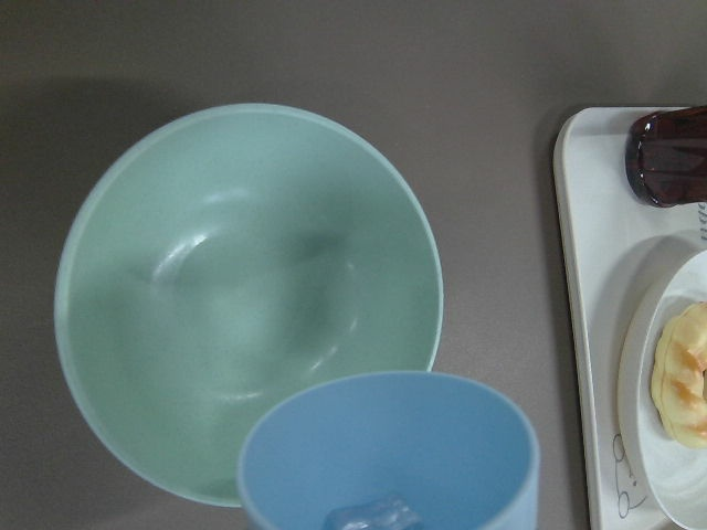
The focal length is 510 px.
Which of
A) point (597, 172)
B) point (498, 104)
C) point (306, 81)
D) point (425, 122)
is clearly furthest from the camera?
point (597, 172)

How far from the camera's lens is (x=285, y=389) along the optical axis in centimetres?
22.7

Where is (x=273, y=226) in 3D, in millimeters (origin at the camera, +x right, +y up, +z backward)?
(-36, 18, -228)

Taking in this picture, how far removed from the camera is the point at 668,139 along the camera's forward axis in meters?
0.330

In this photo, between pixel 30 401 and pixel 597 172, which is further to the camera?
pixel 597 172

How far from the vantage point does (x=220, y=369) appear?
0.713 feet

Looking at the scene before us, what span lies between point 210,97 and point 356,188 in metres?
0.077

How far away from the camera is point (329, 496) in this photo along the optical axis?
156 mm

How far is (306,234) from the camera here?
232 mm

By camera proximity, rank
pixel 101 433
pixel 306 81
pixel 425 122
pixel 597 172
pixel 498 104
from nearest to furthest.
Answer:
pixel 101 433 < pixel 306 81 < pixel 425 122 < pixel 498 104 < pixel 597 172

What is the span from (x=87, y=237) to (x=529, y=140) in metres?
0.256

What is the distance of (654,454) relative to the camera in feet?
1.166

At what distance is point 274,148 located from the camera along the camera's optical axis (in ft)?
0.643

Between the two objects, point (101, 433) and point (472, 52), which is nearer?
point (101, 433)

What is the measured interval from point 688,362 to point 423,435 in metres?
0.268

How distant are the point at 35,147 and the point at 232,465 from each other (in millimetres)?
140

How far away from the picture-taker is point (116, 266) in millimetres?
182

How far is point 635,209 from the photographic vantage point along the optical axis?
35.8 centimetres

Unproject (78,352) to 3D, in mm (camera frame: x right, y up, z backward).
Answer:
(-81, -25, -150)

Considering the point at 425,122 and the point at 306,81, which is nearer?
the point at 306,81

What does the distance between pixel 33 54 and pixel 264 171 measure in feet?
0.312

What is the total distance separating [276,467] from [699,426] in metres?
0.321

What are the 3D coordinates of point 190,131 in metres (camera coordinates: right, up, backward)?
(-0.053, 0.045, -0.168)
